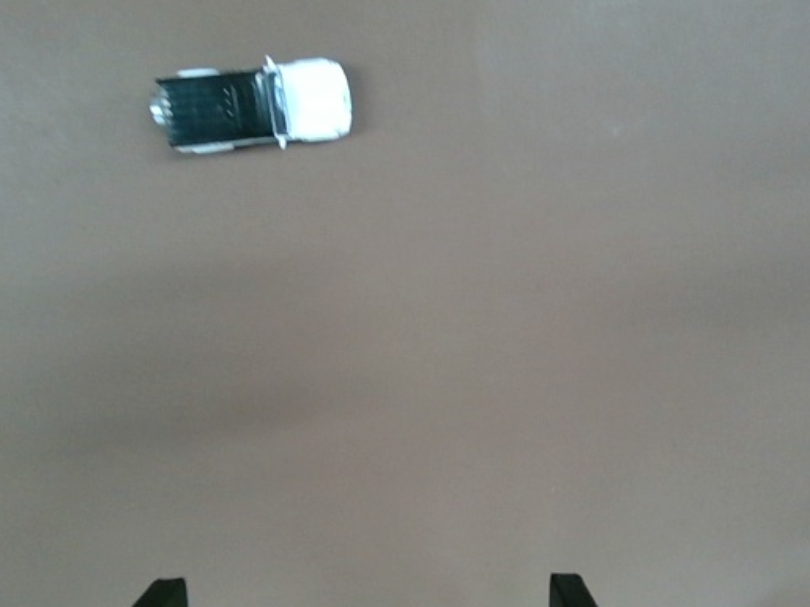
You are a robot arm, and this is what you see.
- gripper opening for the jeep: 5 cm.
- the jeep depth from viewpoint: 42 cm.
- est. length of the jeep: 14 cm.
